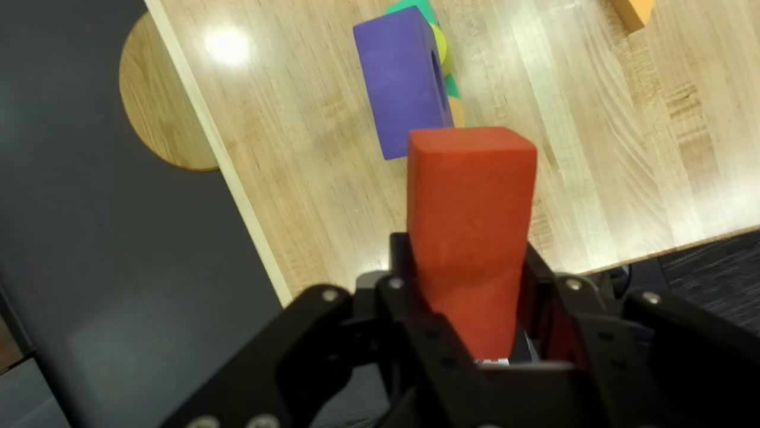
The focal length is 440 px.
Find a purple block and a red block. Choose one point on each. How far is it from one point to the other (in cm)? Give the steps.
Purple block: pixel (398, 78), depth ≈ 23.7 cm
Red block: pixel (472, 196), depth ≈ 13.1 cm
Difference across the image ≈ 7.1 cm
Depth difference = 23.7 - 13.1 = 10.6 cm
Distance = sqrt(difference across the image^2 + depth difference^2) = sqrt(7.1^2 + 10.6^2) = 12.8 cm
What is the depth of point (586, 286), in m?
0.13
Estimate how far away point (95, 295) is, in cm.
199.3
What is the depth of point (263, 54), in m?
0.49
